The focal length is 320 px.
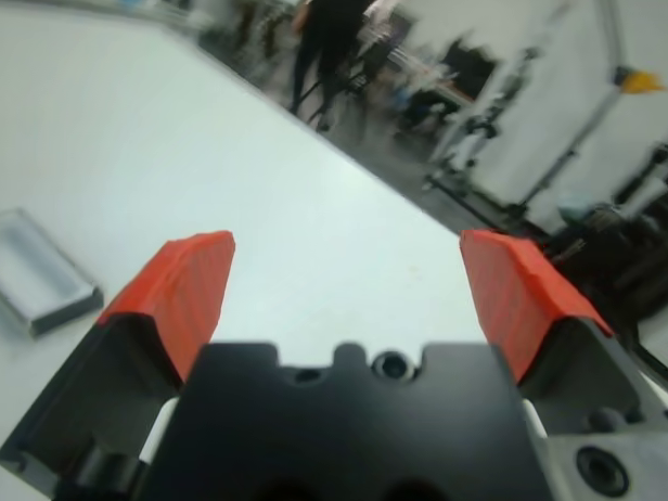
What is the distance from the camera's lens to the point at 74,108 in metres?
0.410

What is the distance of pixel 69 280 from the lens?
224 millimetres

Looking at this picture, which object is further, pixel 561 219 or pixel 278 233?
pixel 561 219

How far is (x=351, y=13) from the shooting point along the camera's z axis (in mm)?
1957

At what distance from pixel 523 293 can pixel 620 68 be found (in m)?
2.426

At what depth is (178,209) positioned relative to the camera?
350 millimetres

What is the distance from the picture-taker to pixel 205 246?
98mm

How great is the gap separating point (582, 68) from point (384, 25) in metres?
1.576

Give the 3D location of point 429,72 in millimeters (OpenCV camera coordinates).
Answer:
(747, -1384, 2562)

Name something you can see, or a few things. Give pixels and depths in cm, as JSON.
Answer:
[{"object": "box", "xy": [37, 273], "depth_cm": 21.9}]

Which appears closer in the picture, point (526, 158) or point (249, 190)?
point (249, 190)

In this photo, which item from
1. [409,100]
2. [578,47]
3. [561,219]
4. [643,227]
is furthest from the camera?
[409,100]

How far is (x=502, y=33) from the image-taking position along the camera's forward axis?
2.273 metres

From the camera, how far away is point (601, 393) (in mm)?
61

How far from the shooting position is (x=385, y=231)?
0.497 m

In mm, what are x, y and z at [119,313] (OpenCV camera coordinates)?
(-46, 14, 71)

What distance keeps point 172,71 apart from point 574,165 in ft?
7.640

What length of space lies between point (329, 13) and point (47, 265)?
7.302ft
